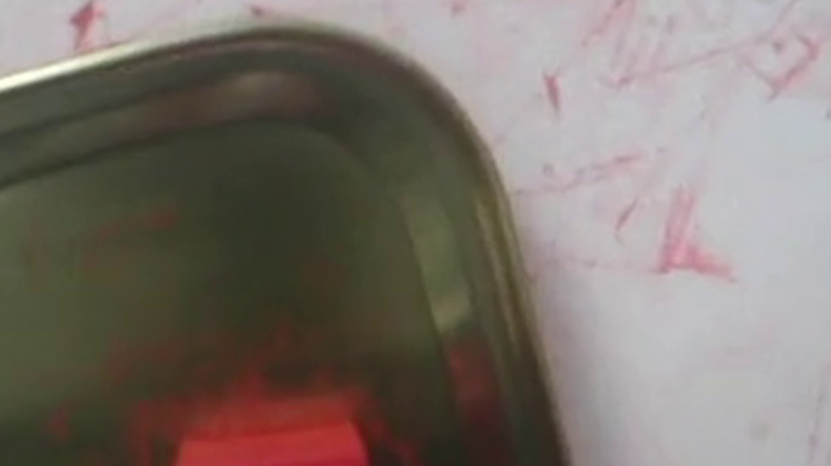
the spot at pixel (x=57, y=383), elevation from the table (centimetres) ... 0.0
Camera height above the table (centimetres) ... 14.3
